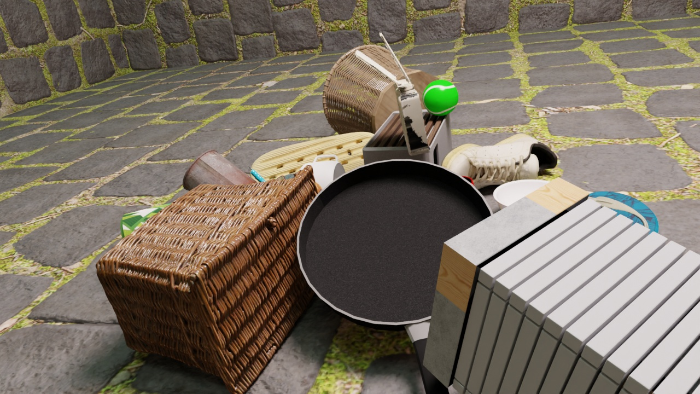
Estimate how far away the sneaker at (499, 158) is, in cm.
86.8
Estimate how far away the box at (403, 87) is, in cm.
77.7
